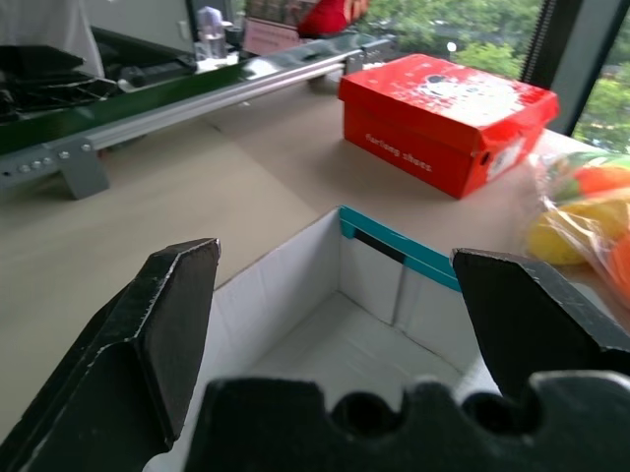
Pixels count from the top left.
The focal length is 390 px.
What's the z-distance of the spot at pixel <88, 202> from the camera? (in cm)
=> About 40.8 centimeters from the camera.
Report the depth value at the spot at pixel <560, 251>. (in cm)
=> It's 31.9 centimeters away.
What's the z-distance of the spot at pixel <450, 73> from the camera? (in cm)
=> 47.7 centimeters or so.
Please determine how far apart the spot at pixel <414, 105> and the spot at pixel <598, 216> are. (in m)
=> It's about 0.194 meters.
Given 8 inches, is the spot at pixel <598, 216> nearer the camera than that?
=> Nope
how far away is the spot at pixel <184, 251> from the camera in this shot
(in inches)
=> Around 3.2 inches.
